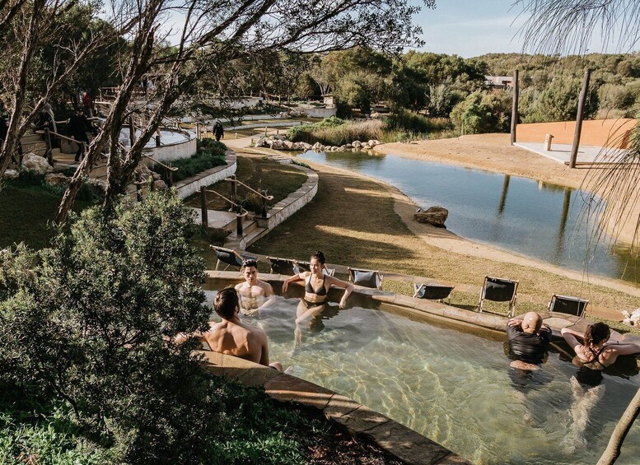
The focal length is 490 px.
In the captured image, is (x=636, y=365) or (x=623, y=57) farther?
(x=636, y=365)

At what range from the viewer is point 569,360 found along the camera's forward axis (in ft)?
21.3

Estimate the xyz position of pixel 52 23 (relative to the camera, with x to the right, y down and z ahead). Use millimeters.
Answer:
(-4113, -3214, 7473)

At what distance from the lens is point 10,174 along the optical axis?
11.4 meters

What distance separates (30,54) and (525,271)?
34.8ft

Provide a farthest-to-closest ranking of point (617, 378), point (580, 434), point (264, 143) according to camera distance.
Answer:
point (264, 143) → point (617, 378) → point (580, 434)

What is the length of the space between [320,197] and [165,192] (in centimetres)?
1562

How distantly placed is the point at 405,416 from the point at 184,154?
16.0 metres

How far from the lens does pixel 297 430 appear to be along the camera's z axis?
3809 millimetres

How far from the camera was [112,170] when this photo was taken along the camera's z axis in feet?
18.9

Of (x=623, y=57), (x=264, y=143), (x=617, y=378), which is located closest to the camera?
(x=623, y=57)

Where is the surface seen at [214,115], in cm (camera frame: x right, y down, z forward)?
(-148, -164, 683)

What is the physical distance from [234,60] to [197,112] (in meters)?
0.87

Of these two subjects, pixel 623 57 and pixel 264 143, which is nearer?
pixel 623 57

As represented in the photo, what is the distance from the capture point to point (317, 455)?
11.7 ft

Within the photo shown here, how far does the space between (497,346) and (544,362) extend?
1.98ft

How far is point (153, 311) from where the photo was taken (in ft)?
8.91

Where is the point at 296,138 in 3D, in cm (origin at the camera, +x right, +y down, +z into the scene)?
(-176, -693, 3588)

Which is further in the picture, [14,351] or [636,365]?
[636,365]

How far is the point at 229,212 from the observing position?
1395 cm

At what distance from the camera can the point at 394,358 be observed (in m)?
6.43

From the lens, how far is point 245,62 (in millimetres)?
6508

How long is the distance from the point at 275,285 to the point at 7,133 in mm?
4482
